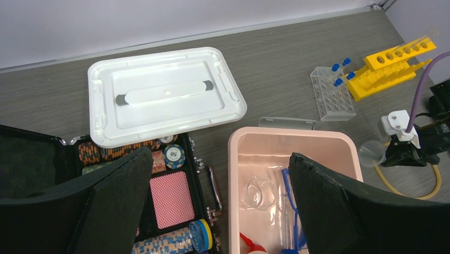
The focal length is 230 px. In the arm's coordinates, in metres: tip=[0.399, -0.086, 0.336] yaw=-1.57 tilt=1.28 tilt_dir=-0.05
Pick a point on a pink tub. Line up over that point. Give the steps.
Pink tub: at (261, 146)
Spot straight below the gripper: (195, 200)
Offset right in the picture ≈ 0.111 m
Offset up in the picture ≈ 0.088 m
Picture right, in the arm's axes = (cos(yaw), sin(yaw)) = (cos(-1.57), sin(-1.57)) = (0.001, -1.000)
Picture up, in the arm's axes = (-sin(yaw), cos(yaw)) = (1.000, 0.001)
Move = offset right · picture right + offset up · picture up = 0.111 · (0.001, -1.000) + 0.088 · (1.000, 0.001) = (0.088, -0.111) m
Goal = tip + move = (0.399, -0.086) + (0.088, -0.111) = (0.487, -0.197) m
Distance to move = √(0.088² + (-0.111)²) = 0.142 m
Lined up already (within 0.02 m)? 0.142 ≥ 0.02, so no
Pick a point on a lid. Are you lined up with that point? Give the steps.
Lid: at (166, 93)
Spot straight below the gripper: (195, 200)
Offset right in the picture ≈ -0.071 m
Offset up in the picture ≈ 0.214 m
Picture right, in the arm's axes = (cos(yaw), sin(yaw)) = (cos(-1.57), sin(-1.57)) = (0.001, -1.000)
Picture up, in the arm's axes = (-sin(yaw), cos(yaw)) = (1.000, 0.001)
Move = offset right · picture right + offset up · picture up = -0.071 · (0.001, -1.000) + 0.214 · (1.000, 0.001) = (0.214, 0.071) m
Goal = tip + move = (0.399, -0.086) + (0.214, 0.071) = (0.613, -0.015) m
Distance to move = √(0.214² + 0.071²) = 0.225 m
Lined up (within 0.02 m)? 0.225 ≥ 0.02, so no
